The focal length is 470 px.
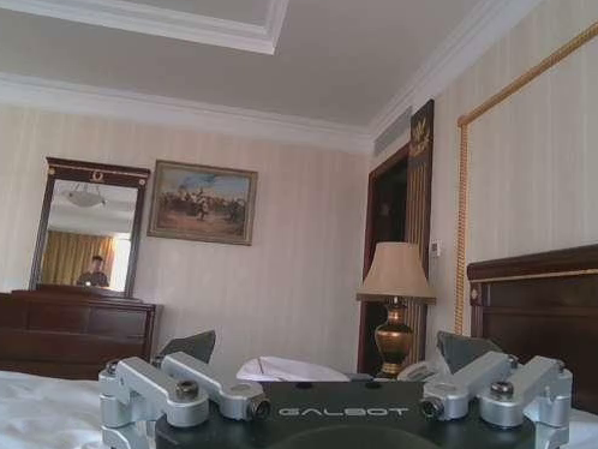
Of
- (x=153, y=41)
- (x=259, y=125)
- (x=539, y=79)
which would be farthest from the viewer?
(x=259, y=125)

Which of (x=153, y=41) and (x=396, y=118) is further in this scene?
(x=396, y=118)

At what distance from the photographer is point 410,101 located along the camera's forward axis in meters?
3.230

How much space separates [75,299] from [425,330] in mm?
2177

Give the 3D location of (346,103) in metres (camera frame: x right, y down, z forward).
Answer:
(0.360, -0.917, 3.588)

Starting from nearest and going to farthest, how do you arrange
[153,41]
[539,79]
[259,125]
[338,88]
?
[539,79] < [153,41] < [338,88] < [259,125]

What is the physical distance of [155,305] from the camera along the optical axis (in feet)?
10.109

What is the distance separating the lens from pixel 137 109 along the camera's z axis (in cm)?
369.2

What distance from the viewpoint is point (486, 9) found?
7.611ft

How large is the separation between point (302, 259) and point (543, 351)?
7.536 feet

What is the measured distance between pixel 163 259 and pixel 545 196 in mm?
2683

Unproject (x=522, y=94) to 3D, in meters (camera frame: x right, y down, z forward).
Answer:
(0.965, -0.562, 2.016)

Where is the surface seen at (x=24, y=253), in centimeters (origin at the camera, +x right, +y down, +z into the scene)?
(-197.9, 21.3, 339.0)

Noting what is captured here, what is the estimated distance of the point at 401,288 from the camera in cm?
243.2

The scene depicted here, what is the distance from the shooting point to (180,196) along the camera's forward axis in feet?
12.014

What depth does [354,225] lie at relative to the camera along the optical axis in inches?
153.70

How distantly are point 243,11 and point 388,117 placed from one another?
135.4 cm

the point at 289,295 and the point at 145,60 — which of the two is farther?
the point at 289,295

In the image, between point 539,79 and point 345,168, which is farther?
point 345,168

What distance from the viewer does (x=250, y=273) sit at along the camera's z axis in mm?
3682

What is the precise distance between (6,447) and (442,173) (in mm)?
2354

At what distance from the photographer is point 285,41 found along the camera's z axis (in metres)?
2.823

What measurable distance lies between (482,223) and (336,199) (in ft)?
5.894
